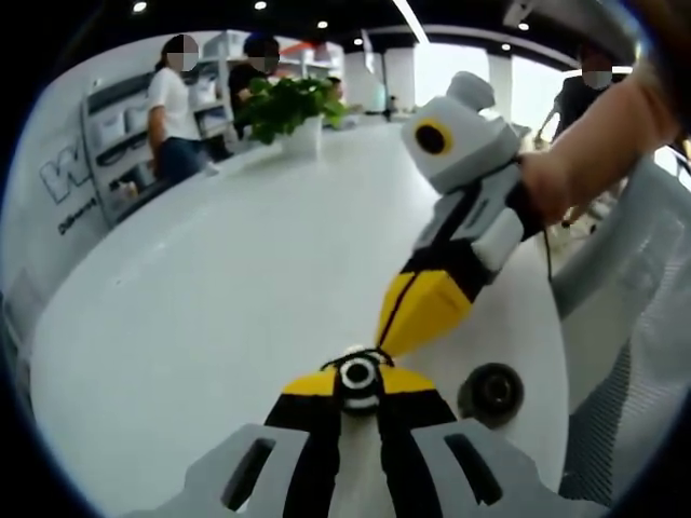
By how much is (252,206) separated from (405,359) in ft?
1.202

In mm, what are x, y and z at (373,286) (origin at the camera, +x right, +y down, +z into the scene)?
(17, 18, 203)

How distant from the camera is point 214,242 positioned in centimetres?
29.6

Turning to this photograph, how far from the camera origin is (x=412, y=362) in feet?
0.472

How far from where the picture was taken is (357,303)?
189mm

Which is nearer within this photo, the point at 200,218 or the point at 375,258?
the point at 375,258

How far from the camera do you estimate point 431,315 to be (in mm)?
100

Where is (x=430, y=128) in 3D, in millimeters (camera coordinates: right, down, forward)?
(51, -91, 127)

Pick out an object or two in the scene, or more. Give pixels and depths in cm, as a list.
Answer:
- small held wheel (358, 378): 11.9 cm

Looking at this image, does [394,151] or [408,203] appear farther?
[394,151]

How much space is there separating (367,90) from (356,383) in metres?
5.175

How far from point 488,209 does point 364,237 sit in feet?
0.560

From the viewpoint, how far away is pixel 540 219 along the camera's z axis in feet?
0.432

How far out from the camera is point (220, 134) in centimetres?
191.1

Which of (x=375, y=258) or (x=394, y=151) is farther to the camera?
(x=394, y=151)

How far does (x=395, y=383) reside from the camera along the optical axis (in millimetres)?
90

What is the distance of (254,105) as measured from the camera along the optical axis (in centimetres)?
51.3

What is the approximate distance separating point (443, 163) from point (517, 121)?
17.181 feet
